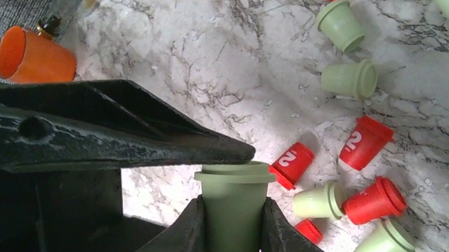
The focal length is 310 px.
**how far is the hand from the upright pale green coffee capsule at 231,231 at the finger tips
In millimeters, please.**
23 mm

